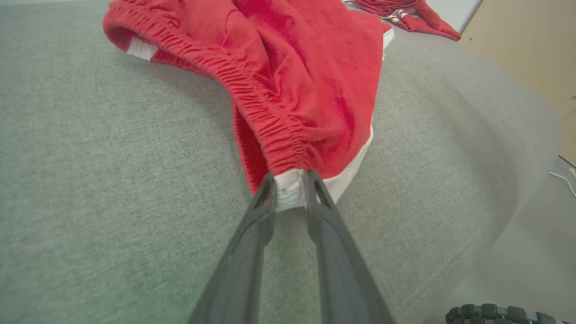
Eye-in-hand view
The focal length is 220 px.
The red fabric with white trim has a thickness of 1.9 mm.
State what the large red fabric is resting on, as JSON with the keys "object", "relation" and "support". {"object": "large red fabric", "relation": "on", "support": "grey-green surface"}
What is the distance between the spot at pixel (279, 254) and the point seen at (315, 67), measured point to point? 13.0 centimeters.
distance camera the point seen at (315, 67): 16.0 centimeters.
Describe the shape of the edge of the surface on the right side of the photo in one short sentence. The edge of the surface is rounded and curves outward.
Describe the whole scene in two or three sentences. A gripper with two dark fingers is at the edge of a crumpled red piece of fabric with white trim, which lies on a grey-green surface. Another red item is partly visible near the top right. A black, bumpy, ridged object pokes into view at the bottom right corner.
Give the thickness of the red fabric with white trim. 1.9 mm
